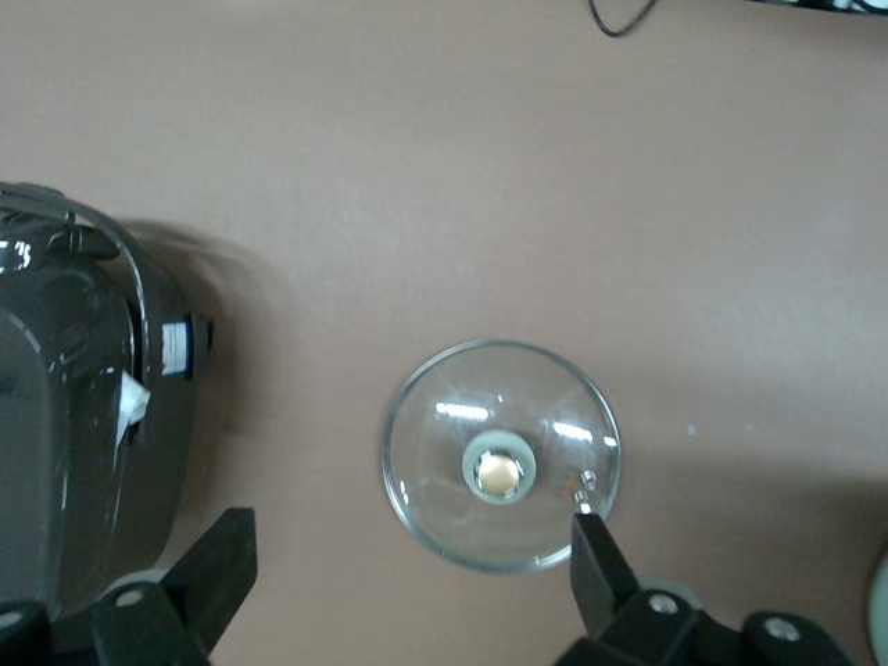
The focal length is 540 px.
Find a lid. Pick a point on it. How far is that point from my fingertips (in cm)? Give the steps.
Where the fingertips would meet: pixel (414, 542), depth ≈ 16.4 cm
Lid: pixel (501, 440), depth ≈ 51.2 cm
Ahead = object depth − fingertip depth = 51.2 − 16.4 = 34.8 cm
Right of the fingertips ≈ 6.1 cm
Down from the fingertips ≈ 3.4 cm
Straight-line distance = √(ahead² + right² + down²) = √(34.8² + 6.1² + 3.4²) = 35.5 cm
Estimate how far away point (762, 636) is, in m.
0.095
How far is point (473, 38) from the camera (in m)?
0.525
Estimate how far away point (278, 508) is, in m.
0.578
